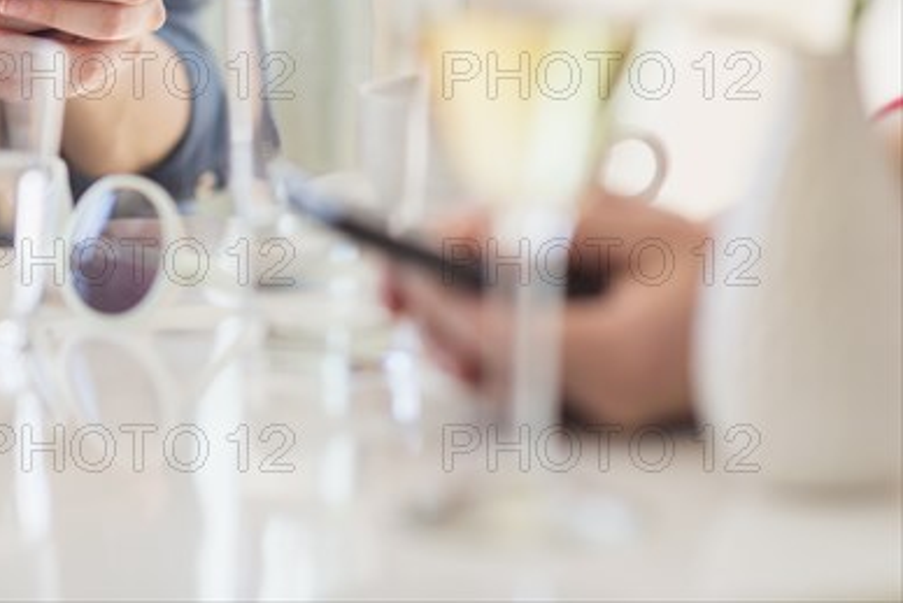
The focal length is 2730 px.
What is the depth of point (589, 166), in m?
0.844
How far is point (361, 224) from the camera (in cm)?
93.6
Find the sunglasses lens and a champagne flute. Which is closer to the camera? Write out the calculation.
Sunglasses lens: at (115, 250), depth: about 113.1 cm
Champagne flute: at (529, 185), depth: about 83.5 cm
Depths: 83.5 < 113.1
Answer: champagne flute
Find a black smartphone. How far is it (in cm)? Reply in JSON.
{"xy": [408, 250], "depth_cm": 91.9}
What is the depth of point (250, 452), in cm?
92.1
